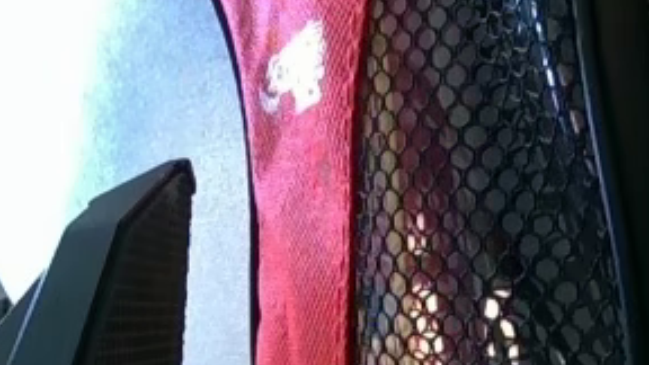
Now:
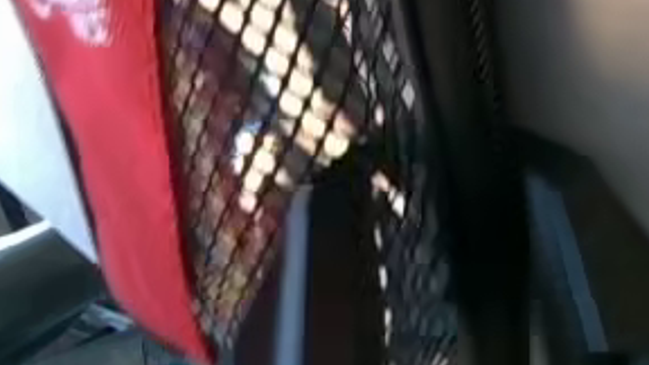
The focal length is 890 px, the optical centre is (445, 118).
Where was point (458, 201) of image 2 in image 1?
moved
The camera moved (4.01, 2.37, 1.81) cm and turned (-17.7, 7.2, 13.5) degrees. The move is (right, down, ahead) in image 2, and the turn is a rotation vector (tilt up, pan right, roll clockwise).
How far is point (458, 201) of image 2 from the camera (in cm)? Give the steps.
In image 1: it moved, so can't triangulate
Estimated depth ≈ 12.6 cm
